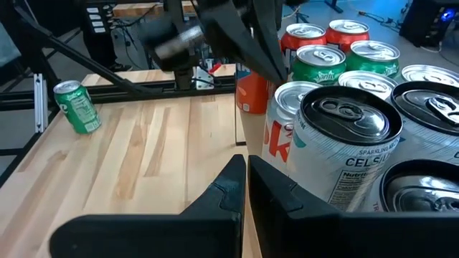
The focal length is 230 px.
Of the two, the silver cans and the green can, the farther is the green can.
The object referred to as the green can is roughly 5.1 inches long.
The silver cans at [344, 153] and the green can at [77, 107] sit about 22.5 inches from each other.
